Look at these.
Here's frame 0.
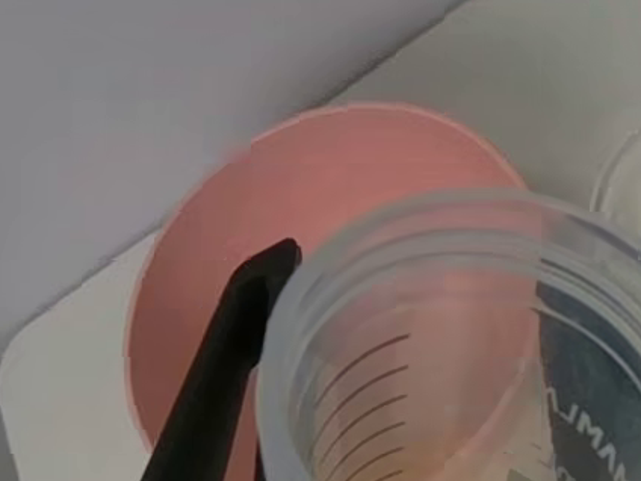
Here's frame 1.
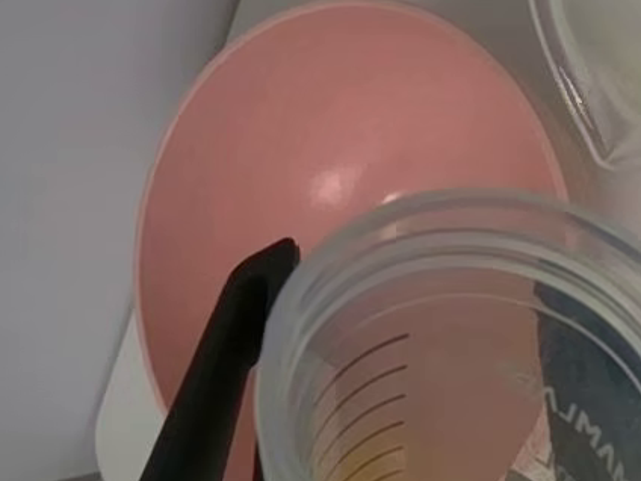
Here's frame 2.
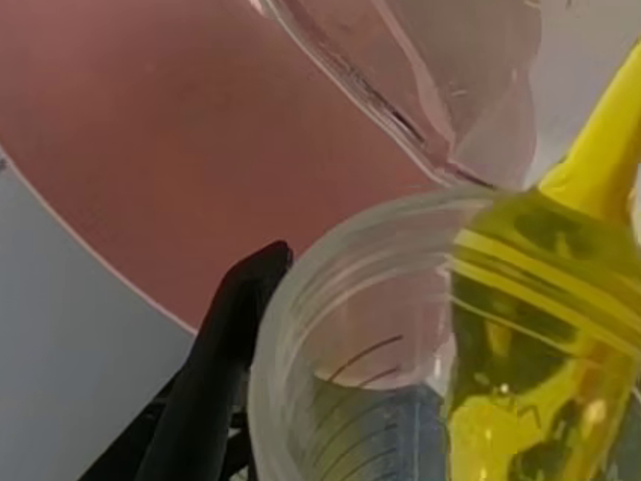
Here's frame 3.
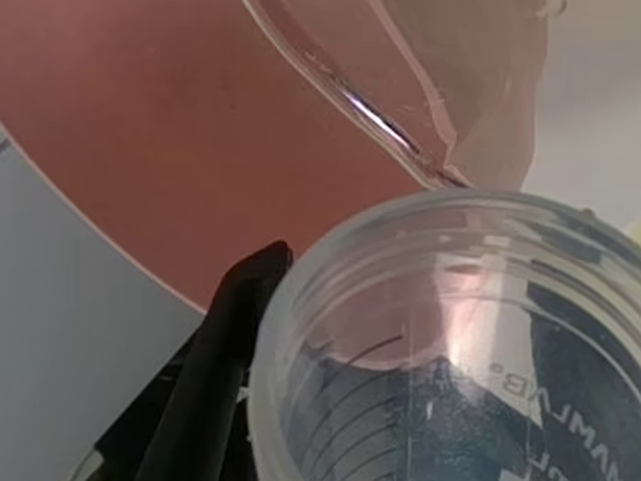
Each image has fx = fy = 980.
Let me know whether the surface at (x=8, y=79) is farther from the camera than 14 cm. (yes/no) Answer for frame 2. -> Yes.
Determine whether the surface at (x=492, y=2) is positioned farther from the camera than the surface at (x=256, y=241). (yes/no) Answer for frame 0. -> Yes.
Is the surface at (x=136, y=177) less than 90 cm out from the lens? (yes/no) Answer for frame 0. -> Yes.
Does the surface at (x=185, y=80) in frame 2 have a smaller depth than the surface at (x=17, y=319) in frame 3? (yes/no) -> Yes.
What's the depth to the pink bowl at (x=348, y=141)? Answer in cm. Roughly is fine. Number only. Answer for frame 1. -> 32
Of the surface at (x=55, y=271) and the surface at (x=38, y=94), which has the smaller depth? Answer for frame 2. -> surface at (x=38, y=94)
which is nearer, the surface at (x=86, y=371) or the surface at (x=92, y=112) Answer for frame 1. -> surface at (x=92, y=112)
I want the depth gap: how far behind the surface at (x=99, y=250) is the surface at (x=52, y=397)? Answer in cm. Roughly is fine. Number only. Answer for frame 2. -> 30
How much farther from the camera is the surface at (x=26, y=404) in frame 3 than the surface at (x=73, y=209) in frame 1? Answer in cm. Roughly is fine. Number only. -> 18
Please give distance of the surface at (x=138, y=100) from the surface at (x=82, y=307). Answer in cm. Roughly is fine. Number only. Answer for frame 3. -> 31
